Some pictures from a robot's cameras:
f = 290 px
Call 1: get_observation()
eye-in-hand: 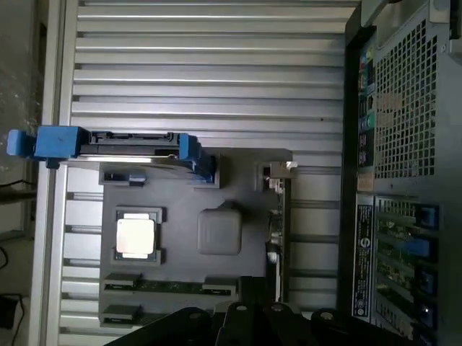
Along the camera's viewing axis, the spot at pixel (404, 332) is 23.4 cm out.
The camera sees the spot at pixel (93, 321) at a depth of 32.7 cm.
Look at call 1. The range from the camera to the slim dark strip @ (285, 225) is 24.6 cm.
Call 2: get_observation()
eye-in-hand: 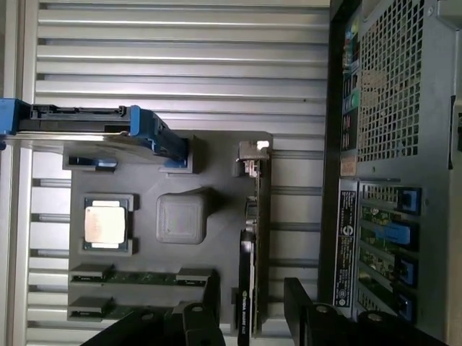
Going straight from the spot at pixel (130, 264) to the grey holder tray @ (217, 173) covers 13.4 cm.
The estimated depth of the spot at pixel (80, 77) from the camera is 31.3 cm.
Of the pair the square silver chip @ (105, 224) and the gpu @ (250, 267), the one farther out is the square silver chip.
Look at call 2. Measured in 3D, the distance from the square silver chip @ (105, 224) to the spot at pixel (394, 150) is 26.6 cm.
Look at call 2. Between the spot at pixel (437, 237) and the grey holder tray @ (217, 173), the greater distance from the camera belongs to the grey holder tray @ (217, 173).
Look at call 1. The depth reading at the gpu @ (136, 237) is 30.8 cm.
